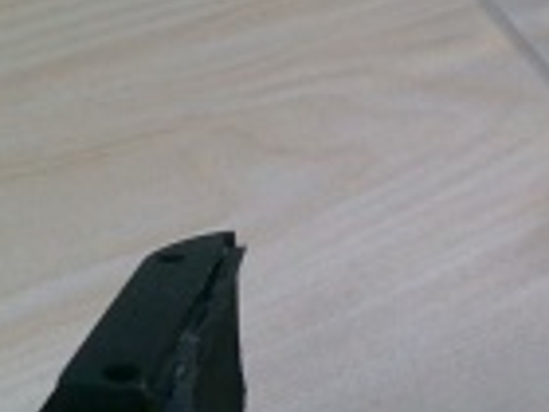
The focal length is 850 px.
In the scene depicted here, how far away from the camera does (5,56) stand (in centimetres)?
21.5

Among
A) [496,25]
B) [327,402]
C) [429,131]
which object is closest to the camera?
[327,402]

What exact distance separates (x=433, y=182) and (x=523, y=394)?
0.171 ft

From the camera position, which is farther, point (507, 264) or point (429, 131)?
point (429, 131)

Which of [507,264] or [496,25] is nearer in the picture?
[507,264]

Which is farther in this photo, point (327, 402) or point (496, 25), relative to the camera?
point (496, 25)

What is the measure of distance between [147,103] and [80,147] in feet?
0.061

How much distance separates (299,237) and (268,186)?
0.050 ft

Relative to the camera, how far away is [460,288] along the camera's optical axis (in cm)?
16.7

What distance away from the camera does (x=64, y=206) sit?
7.34 inches

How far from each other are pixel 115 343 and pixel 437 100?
0.446 feet

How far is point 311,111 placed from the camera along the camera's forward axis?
0.198 meters

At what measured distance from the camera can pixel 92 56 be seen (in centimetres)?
21.4

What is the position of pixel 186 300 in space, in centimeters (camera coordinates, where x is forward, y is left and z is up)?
(8.6, 0.8, -0.9)

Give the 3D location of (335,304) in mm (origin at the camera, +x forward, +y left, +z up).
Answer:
(167, -12, -19)

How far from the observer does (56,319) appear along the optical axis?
0.169m

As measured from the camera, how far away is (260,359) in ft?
0.526

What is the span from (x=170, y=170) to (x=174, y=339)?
113 mm

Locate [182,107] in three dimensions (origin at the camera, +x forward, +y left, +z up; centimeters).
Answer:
(20.1, 2.0, 2.2)

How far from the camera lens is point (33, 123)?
201 mm

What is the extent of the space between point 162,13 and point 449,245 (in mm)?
98

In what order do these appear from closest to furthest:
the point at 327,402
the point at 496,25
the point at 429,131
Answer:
the point at 327,402 < the point at 429,131 < the point at 496,25

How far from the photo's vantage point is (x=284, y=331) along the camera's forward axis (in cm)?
16.4
